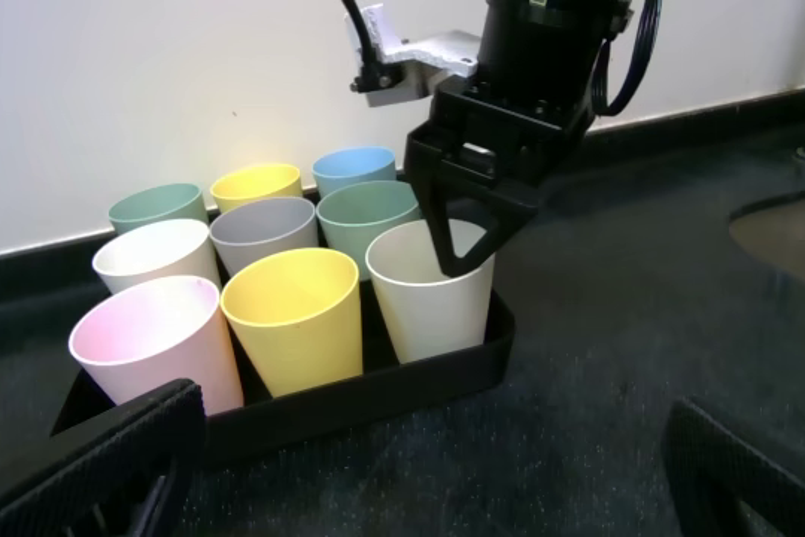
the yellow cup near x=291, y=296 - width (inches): 2.5
